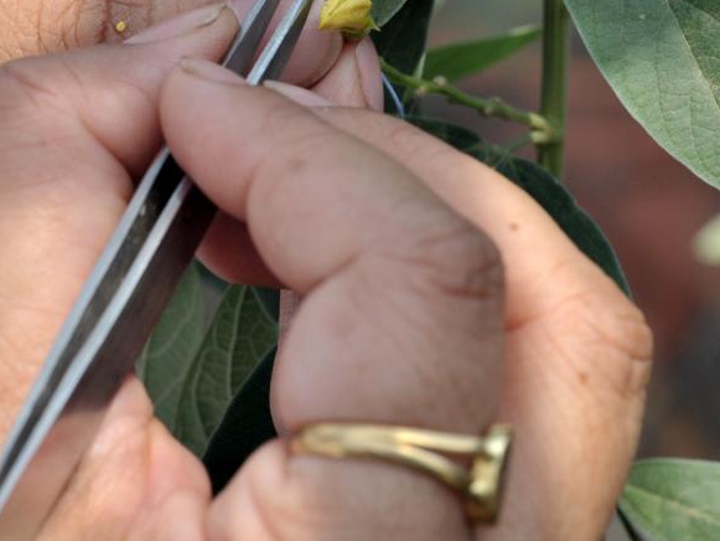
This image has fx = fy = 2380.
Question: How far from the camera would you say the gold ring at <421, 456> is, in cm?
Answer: about 22.5 cm

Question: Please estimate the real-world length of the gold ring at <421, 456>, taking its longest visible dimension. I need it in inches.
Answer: about 0.8 in

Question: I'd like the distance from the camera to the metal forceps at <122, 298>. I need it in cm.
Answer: about 24.1 cm

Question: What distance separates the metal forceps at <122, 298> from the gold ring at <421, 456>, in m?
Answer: about 0.036 m

